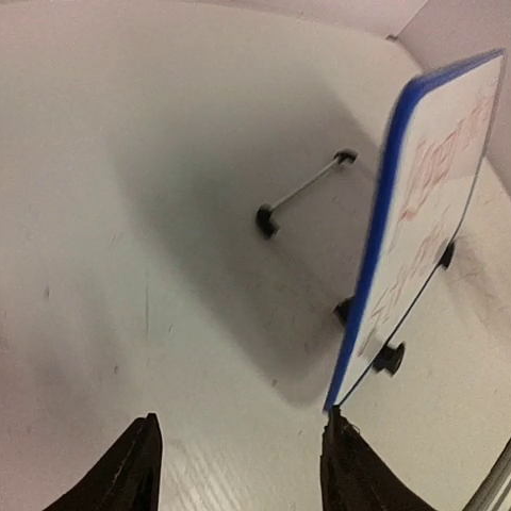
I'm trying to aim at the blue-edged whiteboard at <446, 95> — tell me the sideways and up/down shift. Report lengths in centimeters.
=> right 8 / up 9
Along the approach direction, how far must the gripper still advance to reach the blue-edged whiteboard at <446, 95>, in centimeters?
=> 8
